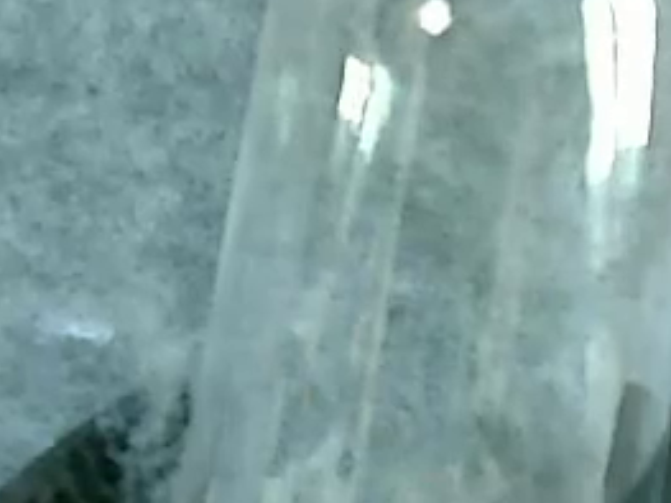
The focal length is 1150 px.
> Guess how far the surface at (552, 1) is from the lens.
The surface at (552, 1) sits about 13.7 cm away.
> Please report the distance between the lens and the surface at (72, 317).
Somewhere near 11.9 cm.
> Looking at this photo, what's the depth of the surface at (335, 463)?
The depth is 13.5 cm.
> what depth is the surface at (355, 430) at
About 13.5 cm.
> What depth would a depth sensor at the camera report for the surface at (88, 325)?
The surface at (88, 325) sits about 12.0 cm away.
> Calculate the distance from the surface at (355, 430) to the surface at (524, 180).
I get 3.6 cm.
